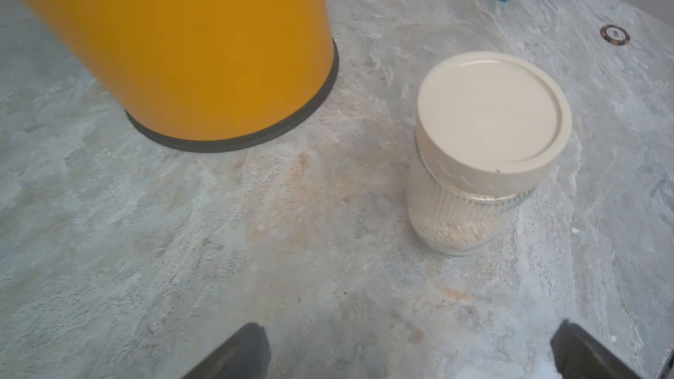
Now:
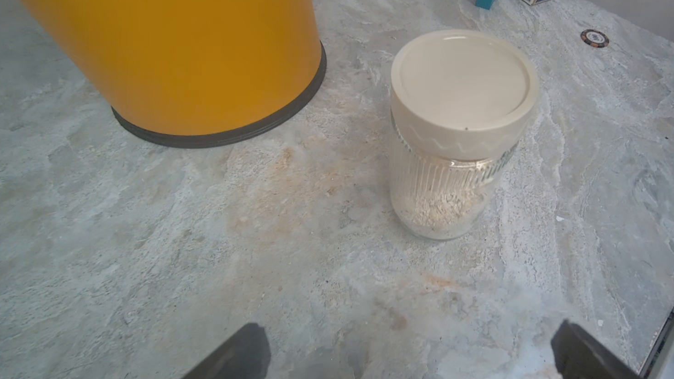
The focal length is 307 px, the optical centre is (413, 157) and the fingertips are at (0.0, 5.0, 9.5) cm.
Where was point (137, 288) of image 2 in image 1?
[160, 297]
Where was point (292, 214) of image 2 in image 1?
[309, 223]
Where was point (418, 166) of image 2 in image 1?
[441, 193]
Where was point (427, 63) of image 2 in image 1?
[454, 93]
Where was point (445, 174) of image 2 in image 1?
[469, 204]
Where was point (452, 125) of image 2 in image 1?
[482, 167]
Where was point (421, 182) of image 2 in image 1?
[442, 205]
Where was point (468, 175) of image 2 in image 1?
[493, 207]
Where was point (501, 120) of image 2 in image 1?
[533, 160]
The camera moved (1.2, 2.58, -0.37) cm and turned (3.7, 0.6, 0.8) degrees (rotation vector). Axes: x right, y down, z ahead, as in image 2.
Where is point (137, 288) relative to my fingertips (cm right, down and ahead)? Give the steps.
Match in image 1: (160, 297)
Lens distortion: small
Without the rotation = (160, 297) rotated by (-3.7, -0.6, -0.8) degrees = (148, 327)
Shift in y = 327 - 288 = 39 px
Pixels from centre = 327 - 157 = 170 px
Depth = (focal length * move down - pixels from centre * move ahead) / shift = (307 * 2.58 - 170 * (-0.37)) / 39 = (792.06 - (-62.9)) / 39 = 854.96 / 39 = 21.9 cm
Right of the camera ≈ -19.7 cm
Down from the camera ≈ 8.7 cm
From the fingertips = (right, down, depth) - fingertips = (-19.7, 8.7, 21.9) - (0.0, 5.0, 9.5) = (-19.7, 3.7, 12.4) cm
Is that point where the fingertips would close? no
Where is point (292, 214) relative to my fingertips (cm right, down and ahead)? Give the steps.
Match in image 1: (309, 223)
Lens distortion: small
Without the rotation = (309, 223) rotated by (-3.7, -0.6, -0.8) degrees = (305, 246)
Shift in y = 246 - 214 = 32 px
Pixels from centre = 246 - 157 = 89 px
Depth = (focal length * move down - pixels from centre * move ahead) / shift = (307 * 2.58 - 89 * (-0.37)) / 32 = (792.06 - (-32.93)) / 32 = 824.99 / 32 = 25.8 cm
Right of the camera ≈ -10.1 cm
Down from the camera ≈ 4.4 cm
From the fingertips = (right, down, depth) - fingertips = (-10.1, 4.4, 25.8) - (0.0, 5.0, 9.5) = (-10.1, -0.6, 16.3) cm
Is that point where the fingertips would close? no
